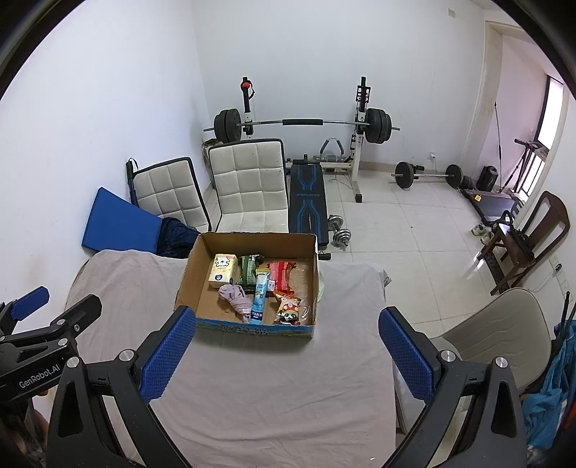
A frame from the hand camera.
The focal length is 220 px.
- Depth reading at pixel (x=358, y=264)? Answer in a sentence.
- The camera sees pixel (x=358, y=264) at a depth of 62.3 cm.
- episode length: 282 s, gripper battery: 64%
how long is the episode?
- 282 s
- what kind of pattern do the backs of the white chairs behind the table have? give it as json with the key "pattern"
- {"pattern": "grid of squares"}
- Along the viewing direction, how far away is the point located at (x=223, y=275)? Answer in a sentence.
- Seen from the camera, the point located at (x=223, y=275) lies at a depth of 56.1 cm.
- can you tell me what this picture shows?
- a robot's or hand-held gripper's view of a cloth-covered table with an open cardboard box of small packaged items, in a white room with chairs and gym equipment behind it.
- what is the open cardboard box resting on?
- the cardboard box is on a table covered with a pale cloth.
